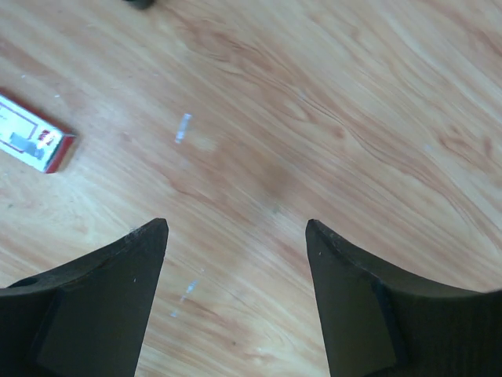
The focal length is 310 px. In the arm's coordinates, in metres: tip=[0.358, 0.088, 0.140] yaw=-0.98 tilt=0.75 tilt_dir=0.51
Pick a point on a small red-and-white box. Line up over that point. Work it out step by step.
Small red-and-white box: at (35, 141)
Where the gripper would land: (230, 191)
Error right in the picture ~ -0.153 m
Error up in the picture ~ 0.043 m
Picture right, in the arm's axes = (cos(yaw), sin(yaw)) = (cos(-0.98), sin(-0.98)) = (0.557, -0.830)
Picture up, in the arm's axes = (-sin(yaw), cos(yaw)) = (0.830, 0.557)
Move = error right * picture right + error up * picture up = -0.153 * (0.557, -0.830) + 0.043 * (0.830, 0.557) = (-0.050, 0.151) m
New position = tip + move = (0.358, 0.088) + (-0.050, 0.151) = (0.308, 0.239) m
Distance to move = sqrt((-0.050)**2 + 0.151**2) = 0.159 m
Already lined up (within 0.02 m)? 0.159 >= 0.02, so no
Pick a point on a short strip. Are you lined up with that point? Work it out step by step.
Short strip: at (183, 128)
Where the gripper would land: (230, 191)
Error right in the picture ~ -0.040 m
Error up in the picture ~ 0.054 m
Picture right, in the arm's axes = (cos(yaw), sin(yaw)) = (cos(-0.98), sin(-0.98)) = (0.557, -0.830)
Picture up, in the arm's axes = (-sin(yaw), cos(yaw)) = (0.830, 0.557)
Move = error right * picture right + error up * picture up = -0.040 * (0.557, -0.830) + 0.054 * (0.830, 0.557) = (0.023, 0.063) m
New position = tip + move = (0.358, 0.088) + (0.023, 0.063) = (0.381, 0.151) m
Distance to move = sqrt(0.023**2 + 0.063**2) = 0.067 m
Lined up (within 0.02 m)? 0.067 >= 0.02, so no
